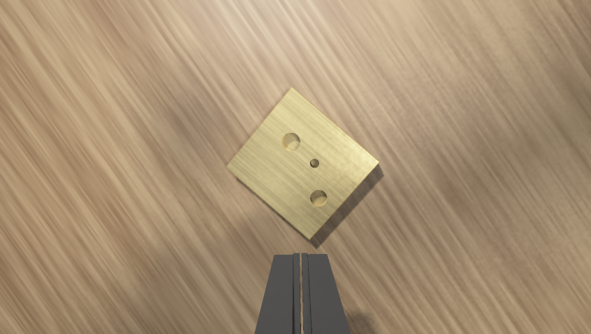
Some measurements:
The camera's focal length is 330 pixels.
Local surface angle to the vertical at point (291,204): 90°
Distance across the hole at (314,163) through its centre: 0.5 cm
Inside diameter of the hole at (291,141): 1.0 cm
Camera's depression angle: 82°
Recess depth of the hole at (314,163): 1.0 cm
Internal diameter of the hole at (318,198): 0.9 cm
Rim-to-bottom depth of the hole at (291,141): 0.7 cm
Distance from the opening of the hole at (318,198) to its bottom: 0.7 cm
